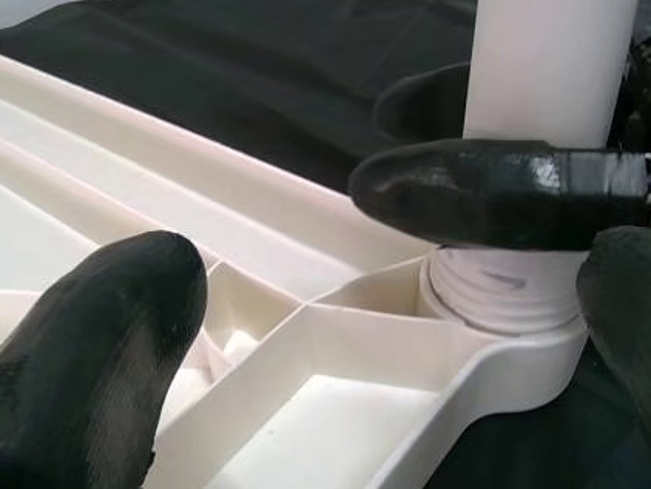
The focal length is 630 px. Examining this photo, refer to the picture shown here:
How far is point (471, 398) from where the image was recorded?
0.179 m

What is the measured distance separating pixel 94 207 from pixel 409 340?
0.453 feet

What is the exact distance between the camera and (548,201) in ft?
0.440

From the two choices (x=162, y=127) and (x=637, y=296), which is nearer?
(x=637, y=296)

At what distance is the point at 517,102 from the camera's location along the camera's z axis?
0.151 m

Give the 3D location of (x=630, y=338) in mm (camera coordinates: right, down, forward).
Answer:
(43, 13, 86)

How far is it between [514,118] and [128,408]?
0.117 m

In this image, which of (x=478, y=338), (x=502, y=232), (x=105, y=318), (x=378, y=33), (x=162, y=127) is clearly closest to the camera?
(x=105, y=318)

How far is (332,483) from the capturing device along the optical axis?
0.167 m

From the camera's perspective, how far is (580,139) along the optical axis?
6.00 inches

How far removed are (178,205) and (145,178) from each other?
0.096ft

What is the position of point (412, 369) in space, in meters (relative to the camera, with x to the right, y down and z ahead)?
(0.026, 0.037, 0.187)

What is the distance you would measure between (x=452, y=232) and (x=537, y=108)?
0.122ft

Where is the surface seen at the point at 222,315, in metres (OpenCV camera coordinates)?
(-0.033, 0.023, 0.208)

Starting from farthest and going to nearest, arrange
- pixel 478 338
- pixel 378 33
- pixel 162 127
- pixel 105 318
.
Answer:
1. pixel 378 33
2. pixel 162 127
3. pixel 478 338
4. pixel 105 318

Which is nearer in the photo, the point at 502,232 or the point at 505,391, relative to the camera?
the point at 502,232

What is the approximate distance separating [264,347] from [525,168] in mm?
86

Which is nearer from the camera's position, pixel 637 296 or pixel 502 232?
pixel 637 296

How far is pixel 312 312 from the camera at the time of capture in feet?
0.610

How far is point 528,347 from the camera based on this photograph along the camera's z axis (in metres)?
0.177

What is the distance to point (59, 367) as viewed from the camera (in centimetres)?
6.5

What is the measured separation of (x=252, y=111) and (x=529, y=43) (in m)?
0.223

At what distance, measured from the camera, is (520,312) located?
0.174 meters
